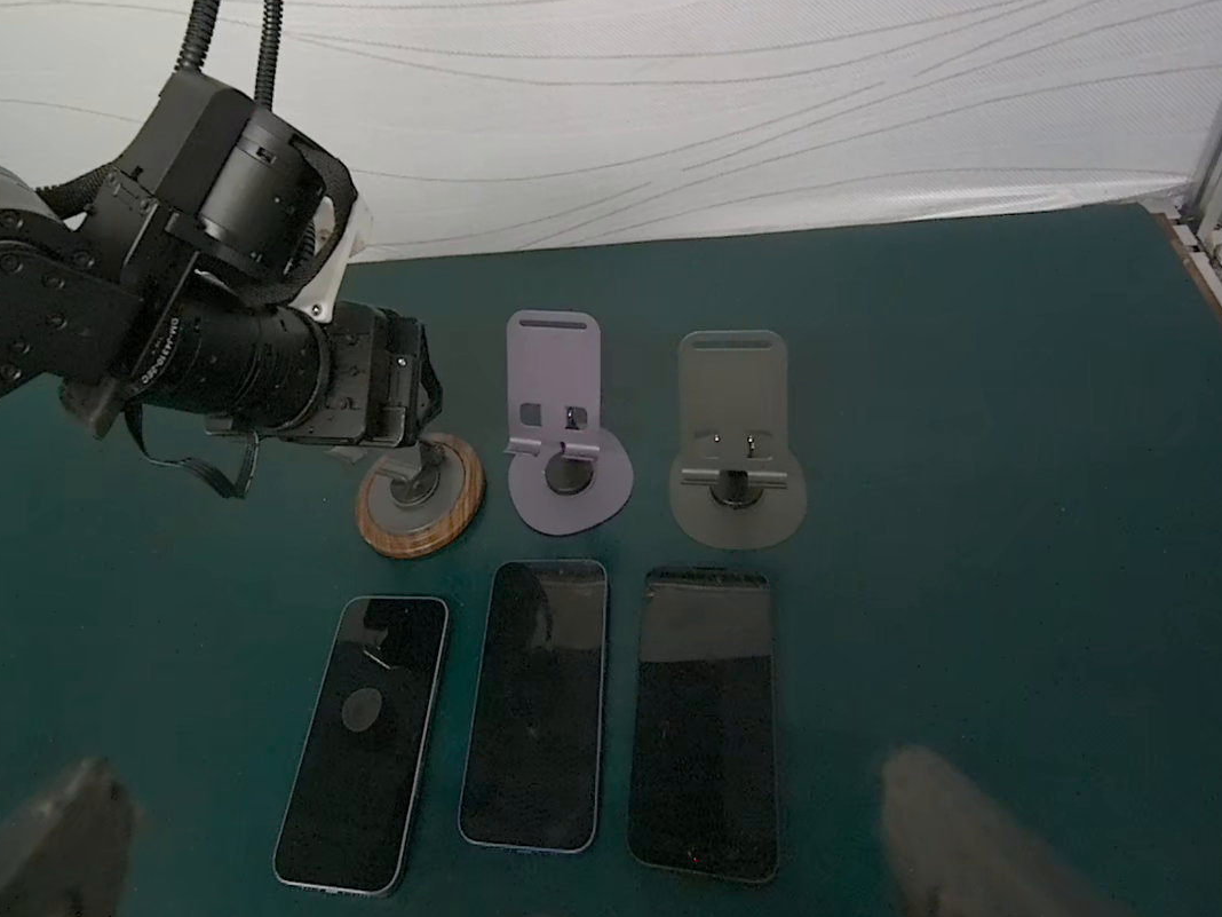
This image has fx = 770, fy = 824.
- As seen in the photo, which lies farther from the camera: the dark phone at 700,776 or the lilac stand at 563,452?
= lilac stand
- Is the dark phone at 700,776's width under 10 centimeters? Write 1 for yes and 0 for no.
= 1
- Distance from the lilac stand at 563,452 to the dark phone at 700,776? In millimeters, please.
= 180
